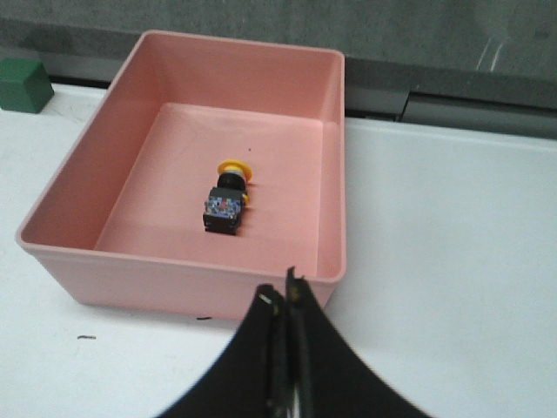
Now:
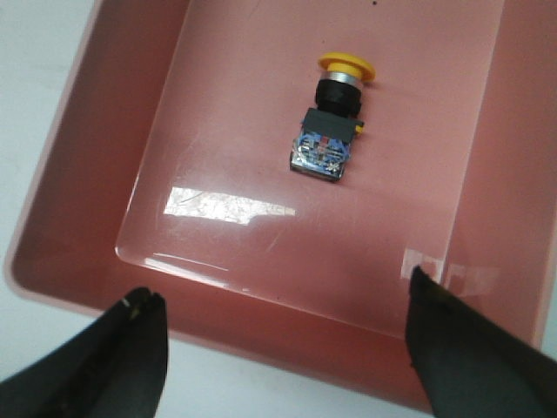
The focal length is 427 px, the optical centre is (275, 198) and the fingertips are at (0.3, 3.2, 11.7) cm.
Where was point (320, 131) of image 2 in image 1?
[221, 196]
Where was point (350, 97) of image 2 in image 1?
[238, 180]
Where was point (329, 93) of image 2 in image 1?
[225, 179]
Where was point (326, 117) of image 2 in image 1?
[224, 190]
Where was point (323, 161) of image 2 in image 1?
[224, 211]
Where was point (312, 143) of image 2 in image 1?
[216, 203]
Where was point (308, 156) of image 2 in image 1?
[214, 210]
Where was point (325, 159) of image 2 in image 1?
[225, 210]
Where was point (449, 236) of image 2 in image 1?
[315, 258]
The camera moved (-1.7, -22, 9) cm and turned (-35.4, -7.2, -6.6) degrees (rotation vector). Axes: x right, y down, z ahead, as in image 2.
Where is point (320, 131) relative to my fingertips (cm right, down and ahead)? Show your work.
In image 1: (221, 196)
Lens distortion: small
Without the rotation = (221, 196) rotated by (35.4, 7.2, 6.6) degrees = (289, -112)
Disparity in y = -112 - 131 = -243 px
Pixels from centre = -112 - 198 = -310 px
Depth = (focal length * move down - pixels from centre * move ahead) / disparity = (427 * (-22) - (-310) * 9) / (-243) = (-9394 - (-2790)) / (-243) = -6604 / (-243) = 27.2 cm
Right of the camera = (x - centre x) * depth / focal length = (320 - 275) * 27.2 / 427 = 2.9 cm
Down from the camera = (y - centre y) * depth / focal length = (131 - 198) * 27.2 / 427 = -4.3 cm
From the fingertips = (right, down, depth) - fingertips = (2.9, -4.3, 27.2) - (0.3, 3.2, 11.7) = (2.6, -7.5, 15.5) cm
Would the fingertips close on that exact spot? no
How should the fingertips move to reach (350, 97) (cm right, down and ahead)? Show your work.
In image 1: (238, 180)
Lens distortion: small
Without the rotation = (238, 180) rotated by (35.4, 7.2, 6.6) degrees = (312, -135)
Disparity in y = -135 - 97 = -232 px
Pixels from centre = -135 - 198 = -333 px
Depth = (focal length * move down - pixels from centre * move ahead) / disparity = (427 * (-22) - (-333) * 9) / (-232) = (-9394 - (-2997)) / (-232) = -6397 / (-232) = 27.6 cm
Right of the camera = (x - centre x) * depth / focal length = (350 - 275) * 27.6 / 427 = 4.8 cm
Down from the camera = (y - centre y) * depth / focal length = (97 - 198) * 27.6 / 427 = -6.5 cm
From the fingertips = (right, down, depth) - fingertips = (4.8, -6.5, 27.6) - (0.3, 3.2, 11.7) = (4.5, -9.7, 15.9) cm
Would the fingertips close on that exact spot? no
